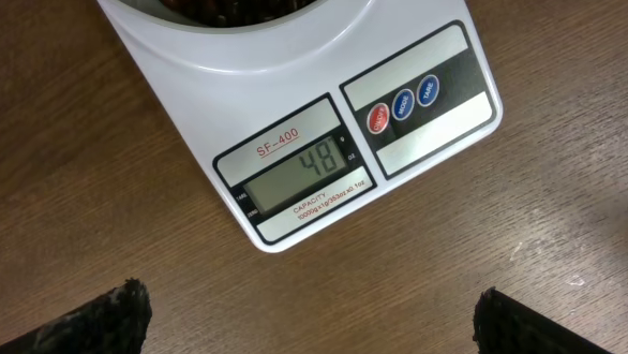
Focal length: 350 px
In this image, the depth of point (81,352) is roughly 73 millimeters.
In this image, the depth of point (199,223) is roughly 201 millimeters.
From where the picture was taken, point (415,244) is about 208 millimeters away.
